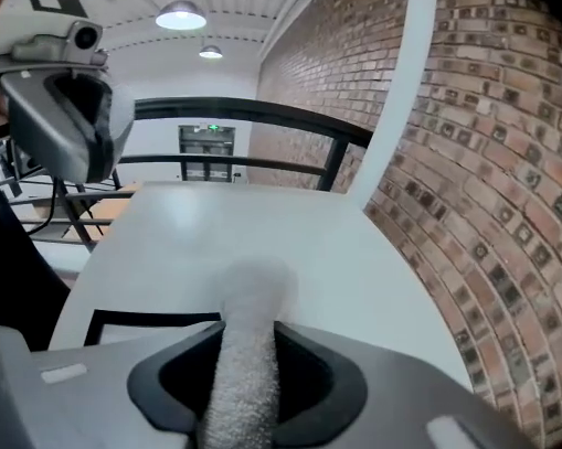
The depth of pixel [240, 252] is 0.24 metres.
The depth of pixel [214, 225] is 0.27 metres.
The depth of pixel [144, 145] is 3.24 metres.
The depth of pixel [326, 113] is 1.11 metres.
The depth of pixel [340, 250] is 0.30 metres.
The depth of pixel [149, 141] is 3.26 metres.
